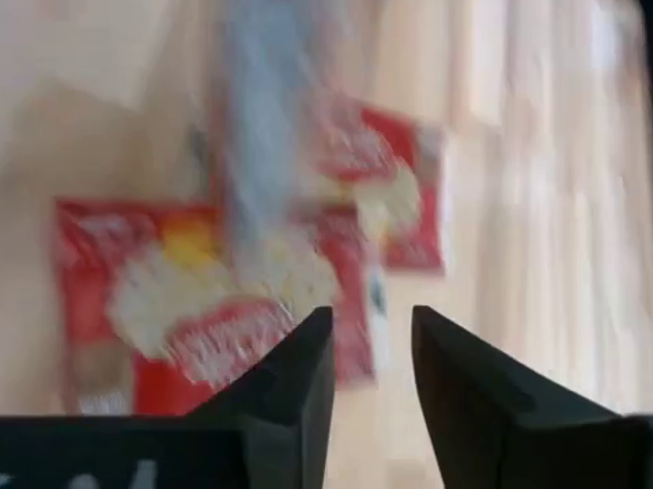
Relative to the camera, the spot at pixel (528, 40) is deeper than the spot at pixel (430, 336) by 33.9 cm.
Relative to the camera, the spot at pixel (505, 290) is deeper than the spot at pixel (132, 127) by 10.4 cm.
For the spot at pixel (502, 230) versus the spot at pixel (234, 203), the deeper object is the spot at pixel (502, 230).
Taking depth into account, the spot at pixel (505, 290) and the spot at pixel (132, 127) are 28.0 cm apart.
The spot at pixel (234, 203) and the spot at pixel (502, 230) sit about 21.9 cm from each other.
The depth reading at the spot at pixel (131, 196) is 22.5 cm.
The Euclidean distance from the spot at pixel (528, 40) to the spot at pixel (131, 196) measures 40.1 cm.
